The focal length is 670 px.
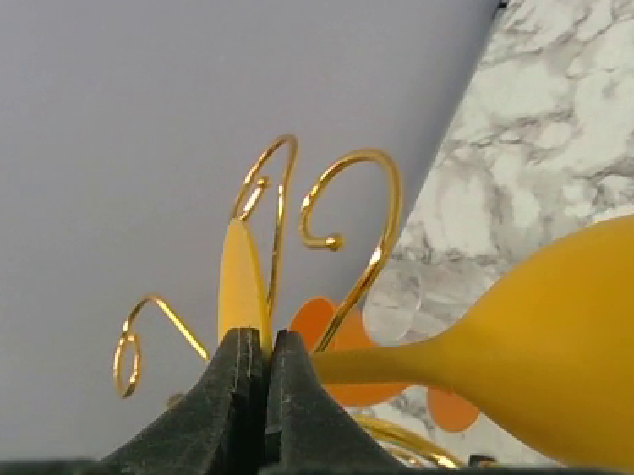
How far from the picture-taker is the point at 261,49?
69.6cm

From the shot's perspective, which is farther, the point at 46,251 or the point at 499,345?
the point at 46,251

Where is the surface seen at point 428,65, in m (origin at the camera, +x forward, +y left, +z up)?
(0.781, -0.129, 0.200)

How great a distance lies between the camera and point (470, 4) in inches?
30.84

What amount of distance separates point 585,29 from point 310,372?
61.2 centimetres

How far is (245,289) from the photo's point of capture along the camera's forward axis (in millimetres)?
161

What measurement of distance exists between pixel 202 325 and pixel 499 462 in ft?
1.175

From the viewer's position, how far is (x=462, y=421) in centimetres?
58.6

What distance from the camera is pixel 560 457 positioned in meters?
0.170

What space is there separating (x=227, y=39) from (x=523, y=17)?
31.1cm

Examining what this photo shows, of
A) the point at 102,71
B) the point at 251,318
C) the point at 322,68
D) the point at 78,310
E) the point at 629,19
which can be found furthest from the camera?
the point at 322,68

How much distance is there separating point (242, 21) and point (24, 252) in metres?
0.321

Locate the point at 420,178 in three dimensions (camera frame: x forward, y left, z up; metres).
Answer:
(0.811, -0.124, 0.071)

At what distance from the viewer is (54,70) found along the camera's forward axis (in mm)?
620

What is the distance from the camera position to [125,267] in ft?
2.276

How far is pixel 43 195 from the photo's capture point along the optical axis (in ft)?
2.106

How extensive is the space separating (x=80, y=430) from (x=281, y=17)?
19.58 inches

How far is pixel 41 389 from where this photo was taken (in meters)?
0.689

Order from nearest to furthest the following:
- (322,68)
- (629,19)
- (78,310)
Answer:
(629,19), (78,310), (322,68)

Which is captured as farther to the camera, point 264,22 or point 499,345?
point 264,22

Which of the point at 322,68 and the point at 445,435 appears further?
the point at 322,68

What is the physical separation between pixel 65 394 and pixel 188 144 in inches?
11.82

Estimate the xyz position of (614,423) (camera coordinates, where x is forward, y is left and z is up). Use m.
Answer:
(0.155, -0.069, -0.043)
